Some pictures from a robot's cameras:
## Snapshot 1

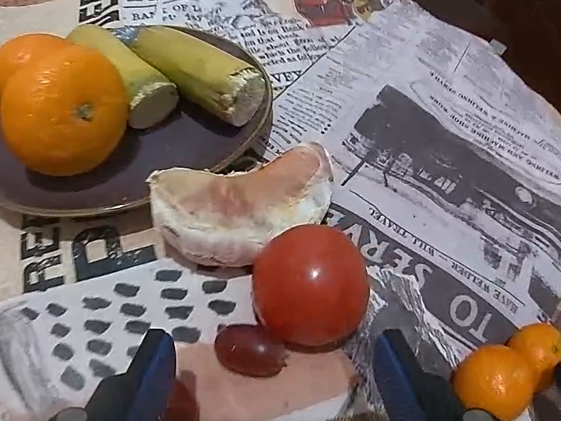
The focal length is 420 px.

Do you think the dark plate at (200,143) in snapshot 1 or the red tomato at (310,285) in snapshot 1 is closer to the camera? The red tomato.
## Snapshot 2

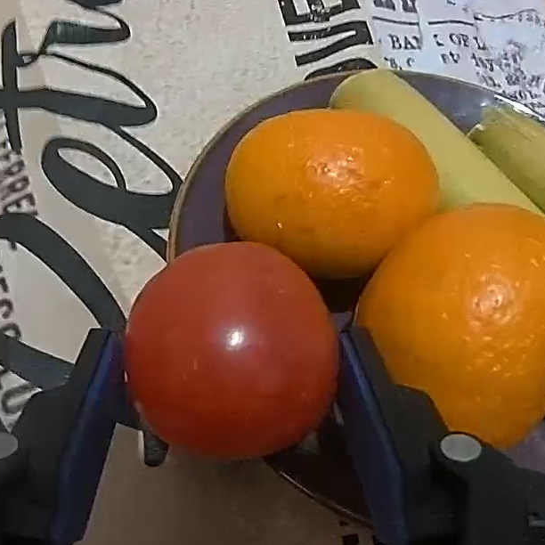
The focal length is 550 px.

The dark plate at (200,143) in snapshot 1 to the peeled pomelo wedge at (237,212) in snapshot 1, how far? Close to 67 mm.
